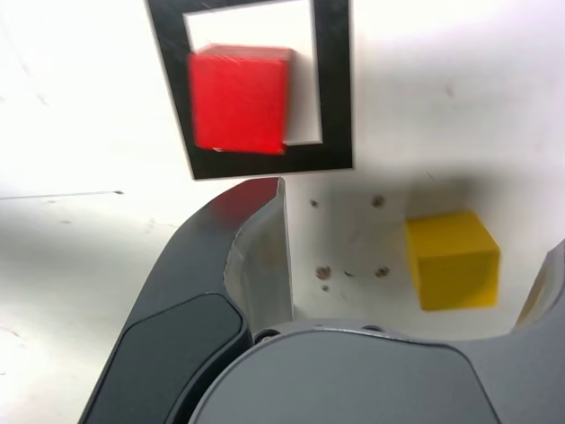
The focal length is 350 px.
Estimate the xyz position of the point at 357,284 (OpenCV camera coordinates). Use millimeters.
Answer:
(53, 51, 248)

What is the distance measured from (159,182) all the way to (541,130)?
0.714 ft

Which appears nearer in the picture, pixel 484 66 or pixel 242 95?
pixel 242 95

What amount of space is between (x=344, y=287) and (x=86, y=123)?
0.20 m

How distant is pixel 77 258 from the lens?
26.1 cm

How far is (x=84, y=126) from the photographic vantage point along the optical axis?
0.20 metres

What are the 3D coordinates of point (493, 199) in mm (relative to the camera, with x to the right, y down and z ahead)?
(124, -7, 205)

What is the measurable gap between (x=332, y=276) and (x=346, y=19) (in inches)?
6.24

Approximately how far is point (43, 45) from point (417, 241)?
0.23 metres

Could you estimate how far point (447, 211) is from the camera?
0.21 metres

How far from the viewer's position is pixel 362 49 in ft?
0.56

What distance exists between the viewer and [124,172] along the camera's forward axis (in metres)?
0.22

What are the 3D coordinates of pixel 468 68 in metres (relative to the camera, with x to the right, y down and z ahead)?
(0.091, -0.070, 0.171)

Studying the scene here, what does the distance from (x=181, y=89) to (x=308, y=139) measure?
7.4 centimetres

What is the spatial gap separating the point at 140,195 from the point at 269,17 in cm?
13.3

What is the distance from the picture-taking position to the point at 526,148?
0.19m

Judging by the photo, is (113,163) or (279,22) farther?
(113,163)

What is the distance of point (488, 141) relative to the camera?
7.40 inches

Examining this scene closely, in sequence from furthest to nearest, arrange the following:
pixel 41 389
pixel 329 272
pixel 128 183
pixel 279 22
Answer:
pixel 41 389
pixel 329 272
pixel 128 183
pixel 279 22

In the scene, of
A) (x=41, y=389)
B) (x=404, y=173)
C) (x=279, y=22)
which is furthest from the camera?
(x=41, y=389)

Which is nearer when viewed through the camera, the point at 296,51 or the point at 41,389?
the point at 296,51

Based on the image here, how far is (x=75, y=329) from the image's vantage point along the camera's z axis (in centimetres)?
30.5

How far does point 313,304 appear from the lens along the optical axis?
261 mm
